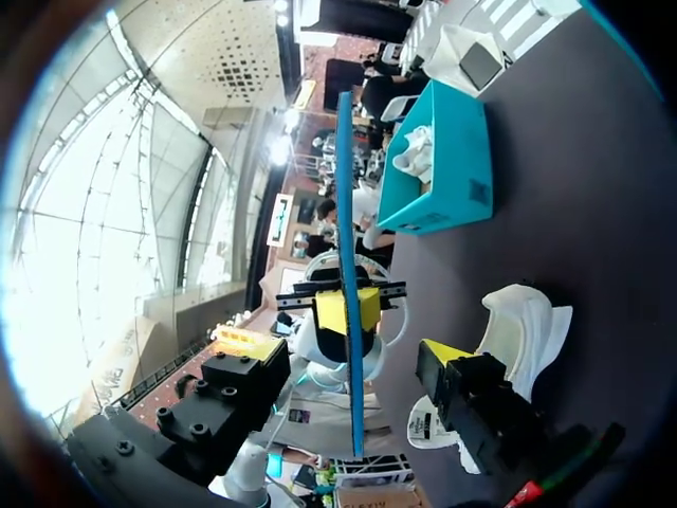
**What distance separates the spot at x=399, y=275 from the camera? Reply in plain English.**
In this image, the depth of the spot at x=399, y=275 is roughly 0.82 metres.

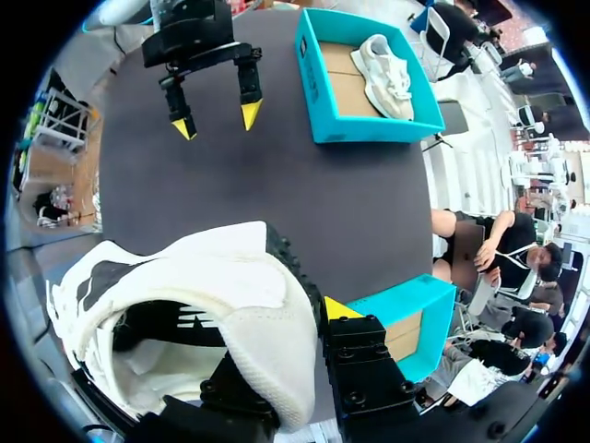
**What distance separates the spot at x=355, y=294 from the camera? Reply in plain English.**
In this image, the depth of the spot at x=355, y=294 is roughly 0.48 metres.

